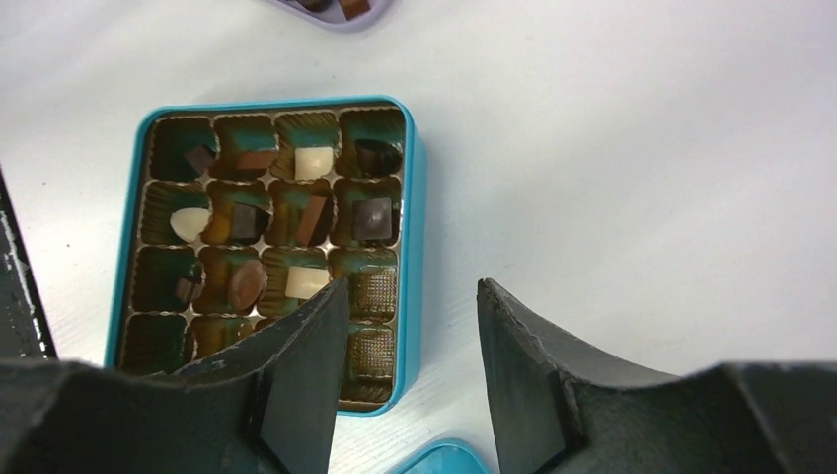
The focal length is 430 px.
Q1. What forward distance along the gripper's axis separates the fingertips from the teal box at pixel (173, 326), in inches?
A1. 1.9 inches or so.

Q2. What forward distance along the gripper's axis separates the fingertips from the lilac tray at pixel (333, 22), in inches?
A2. 10.0 inches or so.

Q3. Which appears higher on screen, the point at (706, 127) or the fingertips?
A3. In the picture, the point at (706, 127) appears higher than the fingertips.

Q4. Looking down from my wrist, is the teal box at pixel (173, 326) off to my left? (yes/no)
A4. yes

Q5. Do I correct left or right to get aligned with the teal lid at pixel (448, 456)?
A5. For the teal lid at pixel (448, 456), it's right.

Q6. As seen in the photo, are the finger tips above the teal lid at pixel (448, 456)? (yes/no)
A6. Yes.

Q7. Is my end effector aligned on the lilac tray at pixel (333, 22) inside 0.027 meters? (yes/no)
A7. no

